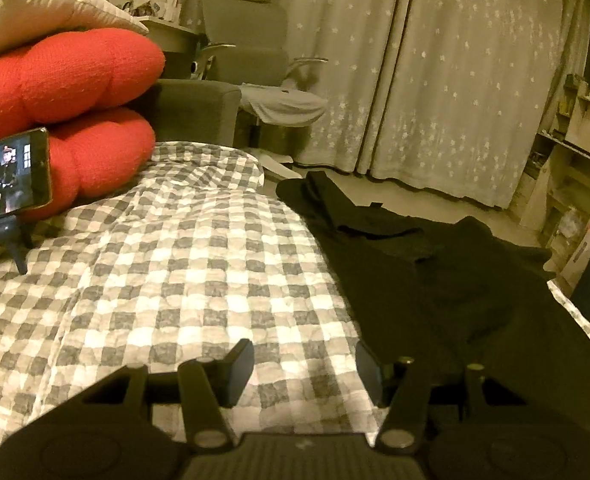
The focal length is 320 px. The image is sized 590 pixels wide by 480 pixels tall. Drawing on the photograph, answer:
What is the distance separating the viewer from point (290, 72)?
1.657 m

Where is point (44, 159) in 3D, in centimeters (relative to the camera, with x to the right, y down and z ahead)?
(-24.0, -8.4, 23.2)

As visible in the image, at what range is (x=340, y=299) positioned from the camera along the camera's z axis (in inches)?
10.60

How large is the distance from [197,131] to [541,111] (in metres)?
2.313

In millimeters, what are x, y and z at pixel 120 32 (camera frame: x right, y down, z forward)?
(-246, -300, 333)

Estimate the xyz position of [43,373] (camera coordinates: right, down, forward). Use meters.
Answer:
(-0.170, 0.084, 0.151)

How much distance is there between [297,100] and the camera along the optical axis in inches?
49.64

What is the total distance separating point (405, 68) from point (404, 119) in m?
0.314

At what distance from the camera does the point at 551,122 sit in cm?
180.9

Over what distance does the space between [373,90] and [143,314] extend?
181.3 cm

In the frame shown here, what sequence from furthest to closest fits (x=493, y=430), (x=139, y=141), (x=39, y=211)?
(x=139, y=141), (x=39, y=211), (x=493, y=430)

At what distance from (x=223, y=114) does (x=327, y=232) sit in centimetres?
37.5

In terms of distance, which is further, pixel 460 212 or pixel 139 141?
pixel 460 212

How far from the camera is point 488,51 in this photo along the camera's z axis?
1.479 meters

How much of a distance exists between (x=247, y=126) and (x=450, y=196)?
1439 millimetres

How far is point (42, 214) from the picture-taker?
0.289 m

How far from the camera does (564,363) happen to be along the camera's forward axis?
215mm

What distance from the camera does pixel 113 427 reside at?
0.057 metres

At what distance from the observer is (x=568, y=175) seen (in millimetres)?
1672

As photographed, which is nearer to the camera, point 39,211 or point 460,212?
point 39,211

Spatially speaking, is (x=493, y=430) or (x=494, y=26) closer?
(x=493, y=430)

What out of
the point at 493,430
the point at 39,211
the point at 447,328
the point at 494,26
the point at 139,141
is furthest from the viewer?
the point at 494,26

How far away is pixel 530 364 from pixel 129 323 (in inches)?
13.14
